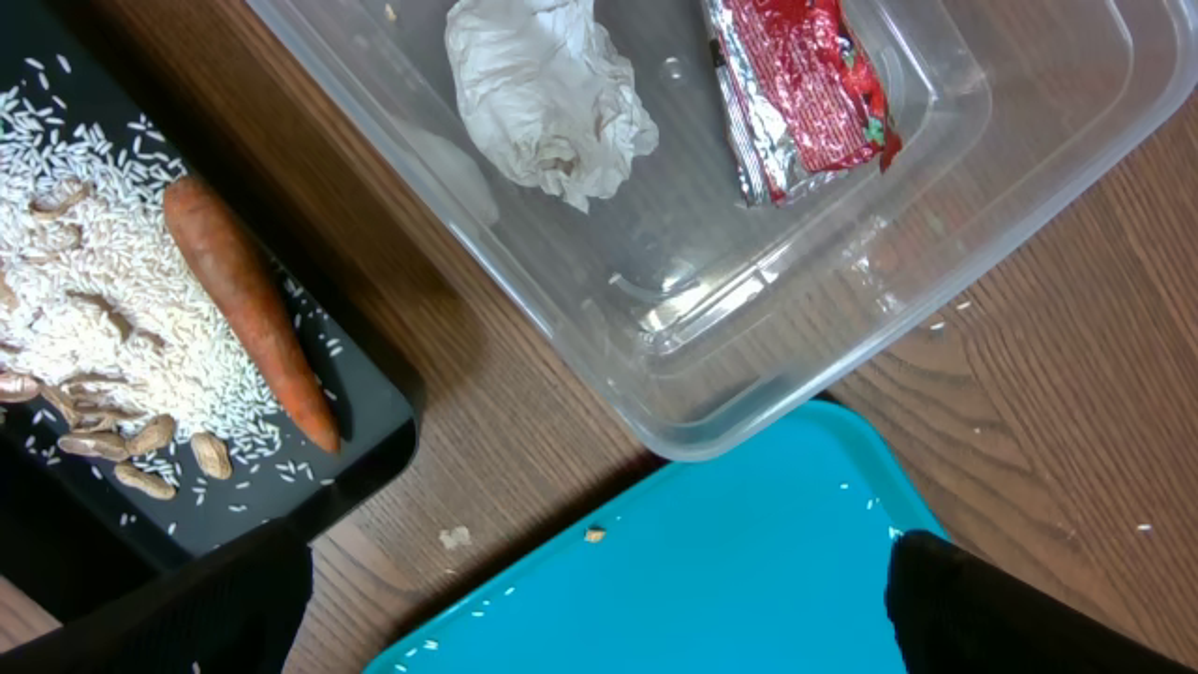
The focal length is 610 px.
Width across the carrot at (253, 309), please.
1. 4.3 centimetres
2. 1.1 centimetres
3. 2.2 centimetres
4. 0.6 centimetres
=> 3
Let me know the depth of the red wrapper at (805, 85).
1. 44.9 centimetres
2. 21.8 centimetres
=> 2
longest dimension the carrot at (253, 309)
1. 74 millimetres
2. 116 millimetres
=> 2
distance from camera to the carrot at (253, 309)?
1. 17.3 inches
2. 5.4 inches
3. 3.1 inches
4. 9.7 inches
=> 4
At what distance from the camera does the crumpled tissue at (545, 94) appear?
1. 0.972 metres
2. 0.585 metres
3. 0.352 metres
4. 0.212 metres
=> 4
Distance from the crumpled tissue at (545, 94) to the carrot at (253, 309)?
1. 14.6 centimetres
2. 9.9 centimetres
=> 1
